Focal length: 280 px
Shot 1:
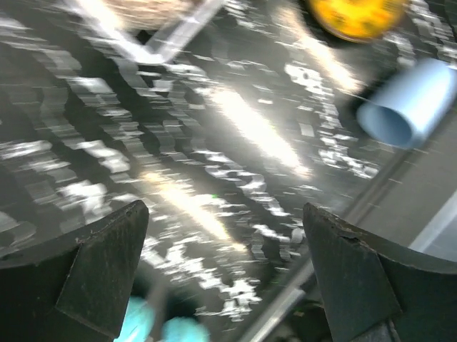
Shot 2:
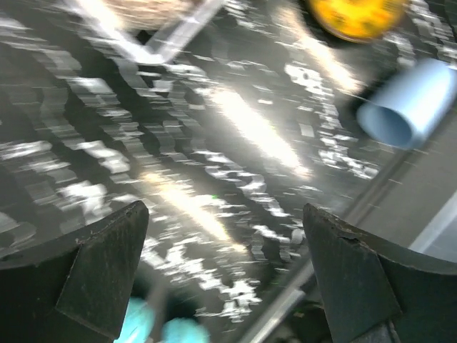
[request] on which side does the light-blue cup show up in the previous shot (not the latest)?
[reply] Right
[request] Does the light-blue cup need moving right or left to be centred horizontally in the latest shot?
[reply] Left
